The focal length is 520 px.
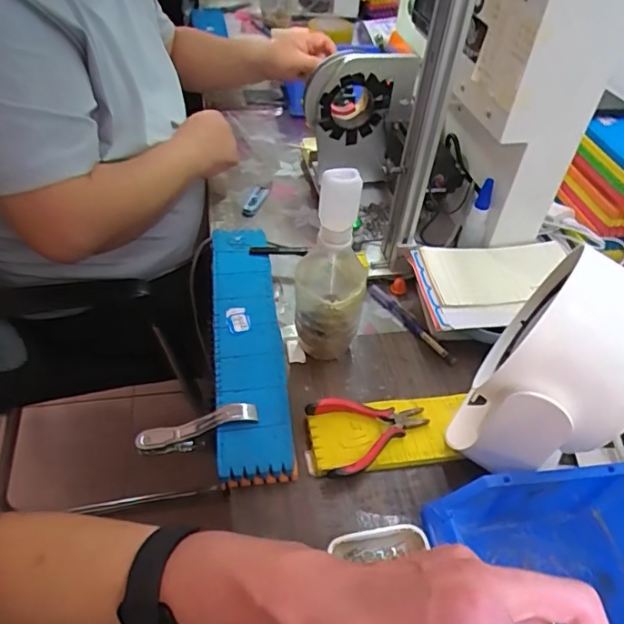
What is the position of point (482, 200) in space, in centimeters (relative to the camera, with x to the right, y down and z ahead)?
(21.0, -13.7, 64.0)

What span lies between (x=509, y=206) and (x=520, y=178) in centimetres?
3.6

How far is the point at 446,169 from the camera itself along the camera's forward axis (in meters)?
0.683

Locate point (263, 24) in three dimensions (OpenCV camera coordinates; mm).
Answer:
(-158, -932, 1682)

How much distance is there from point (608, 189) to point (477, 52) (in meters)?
0.262

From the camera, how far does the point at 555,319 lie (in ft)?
1.210

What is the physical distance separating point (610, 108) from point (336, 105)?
1.283 ft

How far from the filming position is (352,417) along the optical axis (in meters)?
0.516

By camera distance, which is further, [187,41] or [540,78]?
[187,41]

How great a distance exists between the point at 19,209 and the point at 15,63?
0.466ft

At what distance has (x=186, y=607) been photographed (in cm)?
27.2

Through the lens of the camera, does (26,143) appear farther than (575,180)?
No

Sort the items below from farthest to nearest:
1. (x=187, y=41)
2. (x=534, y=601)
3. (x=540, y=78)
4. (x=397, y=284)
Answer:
(x=187, y=41) → (x=397, y=284) → (x=540, y=78) → (x=534, y=601)

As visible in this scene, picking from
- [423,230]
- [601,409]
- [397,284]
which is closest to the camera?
[601,409]

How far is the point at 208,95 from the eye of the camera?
45.88 inches

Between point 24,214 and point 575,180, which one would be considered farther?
point 575,180

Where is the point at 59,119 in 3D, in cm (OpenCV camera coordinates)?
(-25.9, -19.7, 53.2)

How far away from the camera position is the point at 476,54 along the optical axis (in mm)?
573

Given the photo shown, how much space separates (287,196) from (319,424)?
17.53 inches

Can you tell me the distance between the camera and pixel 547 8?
0.450m

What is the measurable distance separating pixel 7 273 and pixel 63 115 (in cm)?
30.0

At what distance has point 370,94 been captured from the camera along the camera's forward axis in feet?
2.357

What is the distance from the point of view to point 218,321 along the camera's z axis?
593mm
